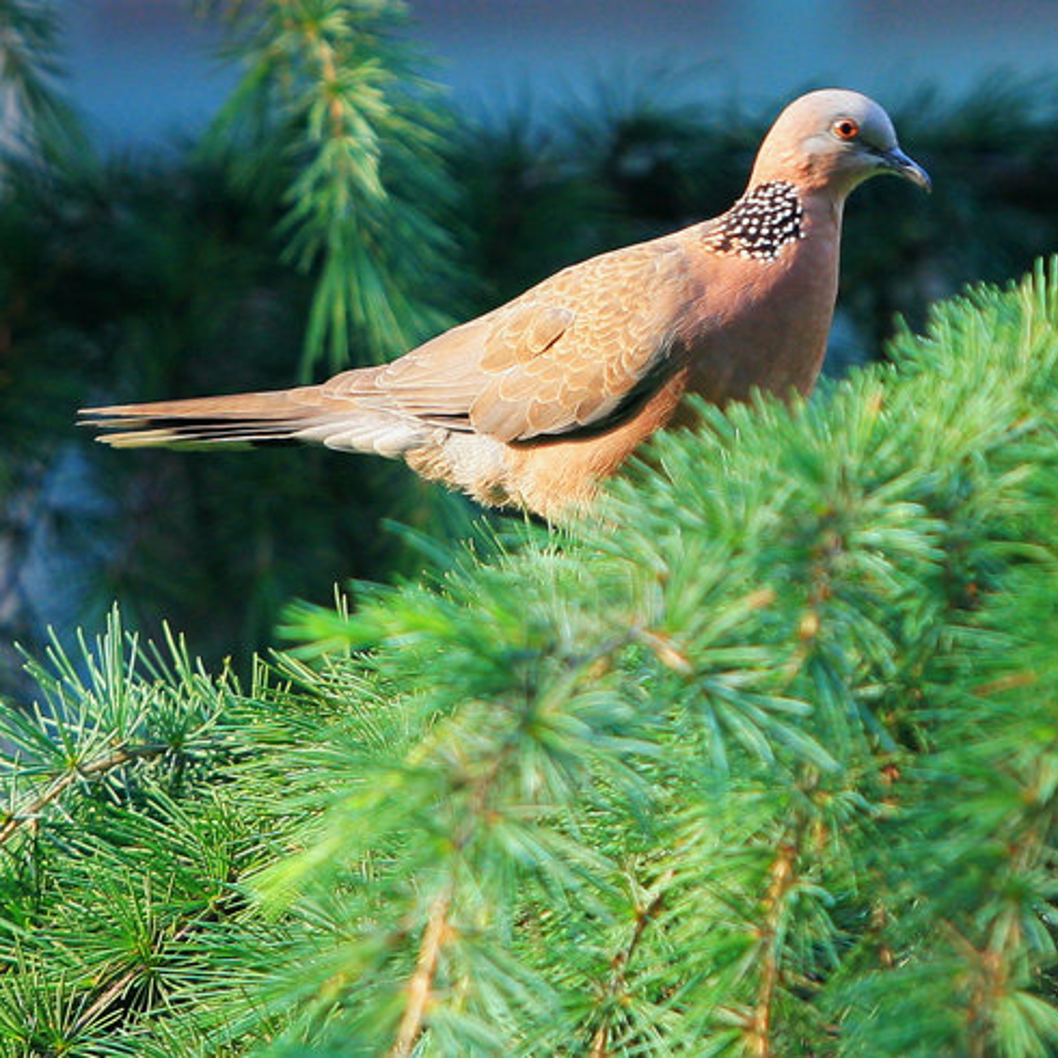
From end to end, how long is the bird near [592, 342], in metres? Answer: 0.280
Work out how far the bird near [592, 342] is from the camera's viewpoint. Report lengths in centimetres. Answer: 82.9
